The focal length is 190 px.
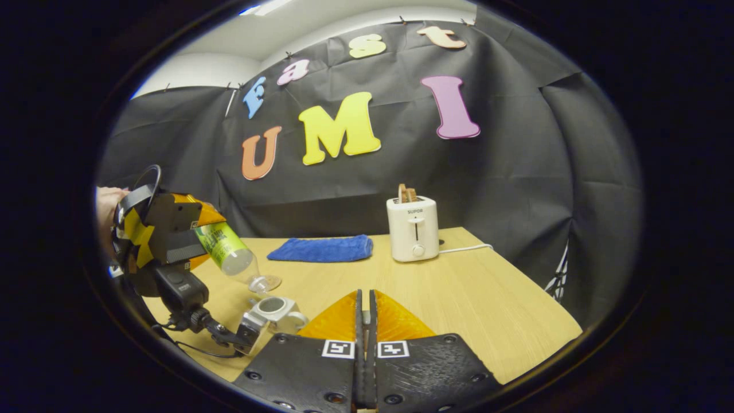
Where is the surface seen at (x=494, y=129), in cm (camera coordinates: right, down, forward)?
(43.1, -32.4, 46.3)

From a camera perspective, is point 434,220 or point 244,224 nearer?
point 434,220

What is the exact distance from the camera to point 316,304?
0.29 m

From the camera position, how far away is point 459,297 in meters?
0.25

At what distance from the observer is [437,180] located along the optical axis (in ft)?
1.98

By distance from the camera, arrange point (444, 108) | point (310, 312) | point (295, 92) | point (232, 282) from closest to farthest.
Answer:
point (310, 312)
point (232, 282)
point (444, 108)
point (295, 92)

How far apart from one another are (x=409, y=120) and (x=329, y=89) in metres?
0.46

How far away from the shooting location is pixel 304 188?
0.76 m

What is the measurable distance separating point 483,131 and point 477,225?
38.4cm

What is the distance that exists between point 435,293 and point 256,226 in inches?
38.73

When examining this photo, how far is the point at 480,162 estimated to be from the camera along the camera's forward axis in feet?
1.72

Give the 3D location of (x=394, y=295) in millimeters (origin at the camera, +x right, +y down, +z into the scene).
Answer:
(45, 176, 303)

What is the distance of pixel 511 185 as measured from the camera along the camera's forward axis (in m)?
0.49

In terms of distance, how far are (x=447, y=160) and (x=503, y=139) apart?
242mm

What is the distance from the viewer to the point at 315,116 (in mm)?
711

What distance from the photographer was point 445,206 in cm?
62.6

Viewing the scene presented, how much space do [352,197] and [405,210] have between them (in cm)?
32.2

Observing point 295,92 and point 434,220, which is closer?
point 434,220

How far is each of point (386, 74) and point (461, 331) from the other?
37.54 inches

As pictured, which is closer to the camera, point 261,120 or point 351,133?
point 351,133

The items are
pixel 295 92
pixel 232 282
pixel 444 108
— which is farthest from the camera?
pixel 295 92

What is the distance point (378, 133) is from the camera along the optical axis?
2.084 feet

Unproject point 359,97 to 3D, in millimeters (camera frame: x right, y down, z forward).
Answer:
(-43, -547, 634)
